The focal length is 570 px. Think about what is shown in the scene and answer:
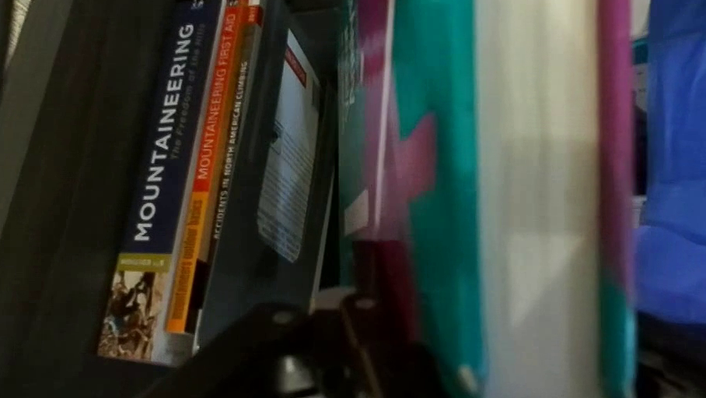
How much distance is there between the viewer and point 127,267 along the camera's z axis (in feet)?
0.980

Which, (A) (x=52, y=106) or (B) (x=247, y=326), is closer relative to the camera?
(B) (x=247, y=326)

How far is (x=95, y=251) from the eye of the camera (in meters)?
0.294

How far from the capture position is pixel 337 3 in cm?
37.6

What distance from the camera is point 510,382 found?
0.215 ft

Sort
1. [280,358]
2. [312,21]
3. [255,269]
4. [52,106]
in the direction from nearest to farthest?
1. [280,358]
2. [52,106]
3. [255,269]
4. [312,21]

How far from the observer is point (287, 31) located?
38.5 cm

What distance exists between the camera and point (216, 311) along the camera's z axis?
289 millimetres

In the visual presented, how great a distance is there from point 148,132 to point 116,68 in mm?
40

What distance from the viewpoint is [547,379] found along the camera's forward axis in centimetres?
6.5

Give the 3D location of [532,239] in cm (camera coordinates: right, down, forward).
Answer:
(2.0, 0.5, 6.5)

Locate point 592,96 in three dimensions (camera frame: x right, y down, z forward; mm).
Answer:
(26, -11, 65)

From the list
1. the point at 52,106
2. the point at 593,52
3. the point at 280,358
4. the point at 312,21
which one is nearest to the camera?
the point at 593,52

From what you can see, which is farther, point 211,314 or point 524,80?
point 211,314

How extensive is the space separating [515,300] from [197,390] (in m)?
0.057

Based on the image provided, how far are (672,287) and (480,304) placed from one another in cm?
22.0

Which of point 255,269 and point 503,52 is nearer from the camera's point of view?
point 503,52

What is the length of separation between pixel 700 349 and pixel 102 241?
0.274 metres

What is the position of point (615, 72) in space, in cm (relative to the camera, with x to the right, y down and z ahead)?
(2.8, -1.4, 6.4)

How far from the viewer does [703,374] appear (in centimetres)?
10.7

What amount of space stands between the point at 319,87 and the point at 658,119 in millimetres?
245

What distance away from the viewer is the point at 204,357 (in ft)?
0.338
